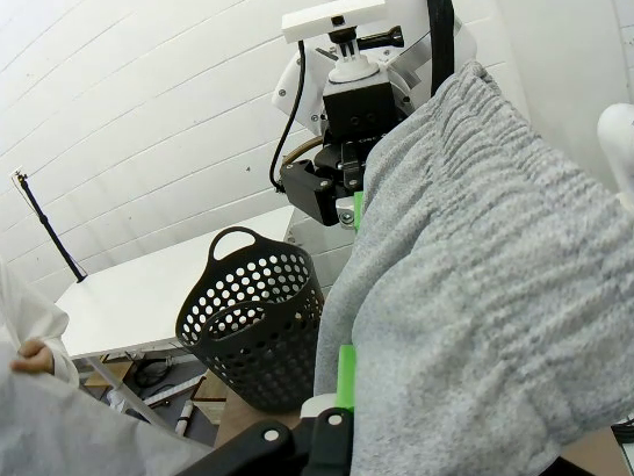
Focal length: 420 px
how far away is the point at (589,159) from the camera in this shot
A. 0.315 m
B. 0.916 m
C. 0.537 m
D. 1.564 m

D.

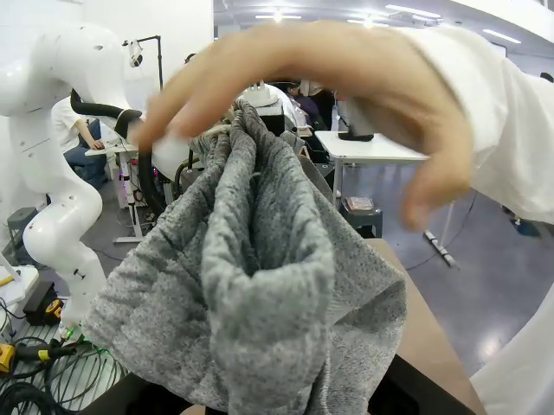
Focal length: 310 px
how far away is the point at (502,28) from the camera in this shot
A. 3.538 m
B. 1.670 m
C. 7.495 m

A.

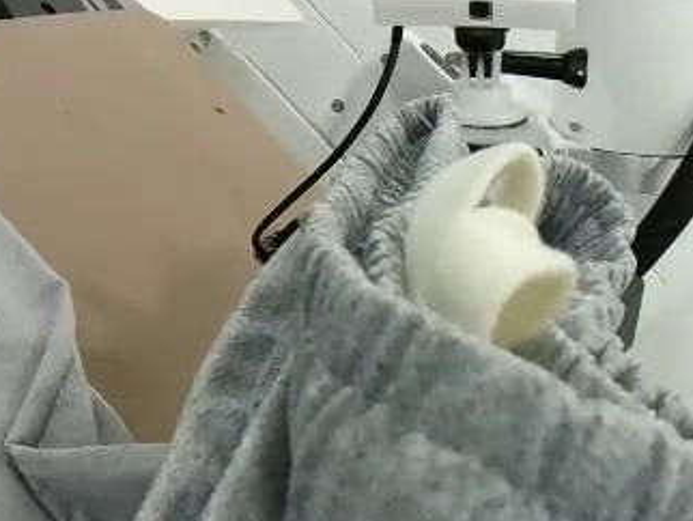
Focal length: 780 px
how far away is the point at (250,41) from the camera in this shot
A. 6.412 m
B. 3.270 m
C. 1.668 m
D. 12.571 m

C.

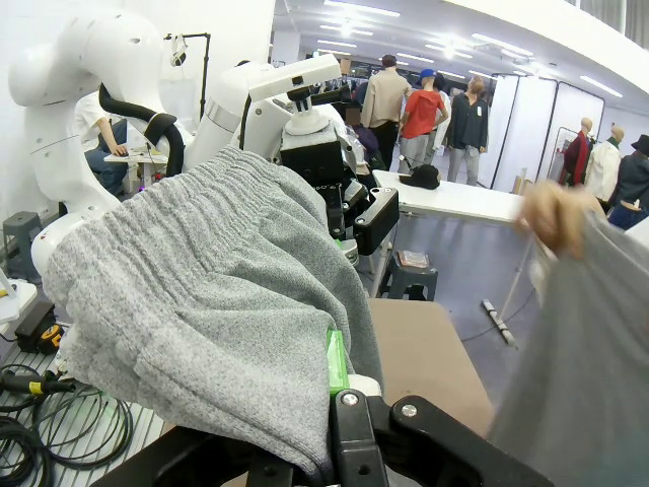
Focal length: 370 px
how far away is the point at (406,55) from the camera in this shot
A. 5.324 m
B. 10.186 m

A.

